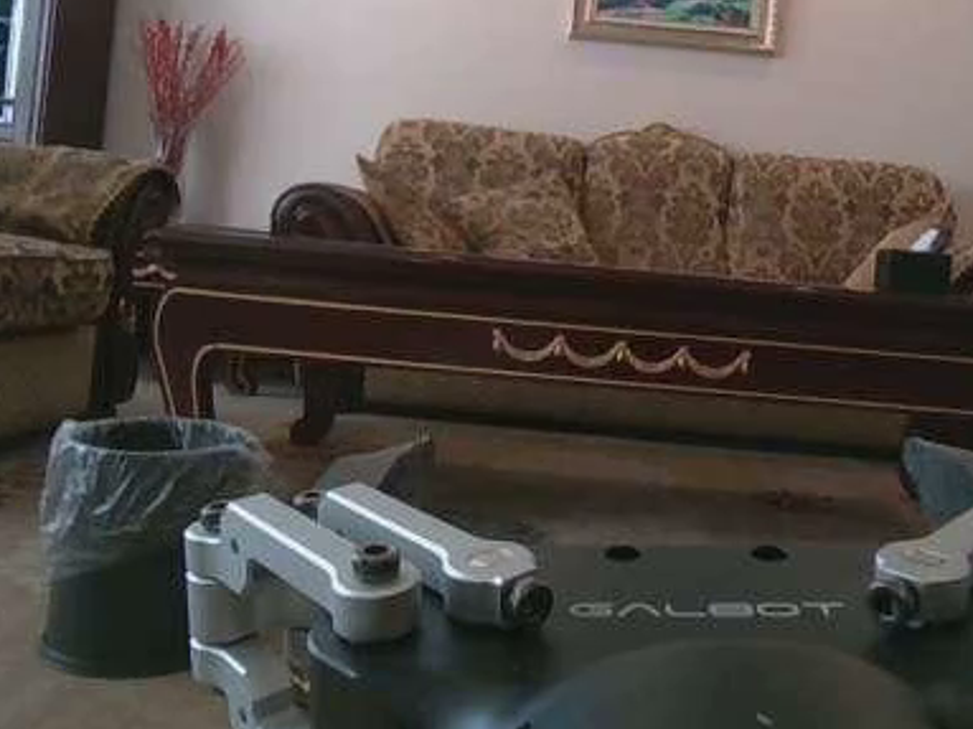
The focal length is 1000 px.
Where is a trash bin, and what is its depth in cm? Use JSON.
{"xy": [133, 542], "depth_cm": 114.1}
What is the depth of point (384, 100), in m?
3.879
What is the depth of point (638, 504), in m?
2.153
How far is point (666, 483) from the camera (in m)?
2.371
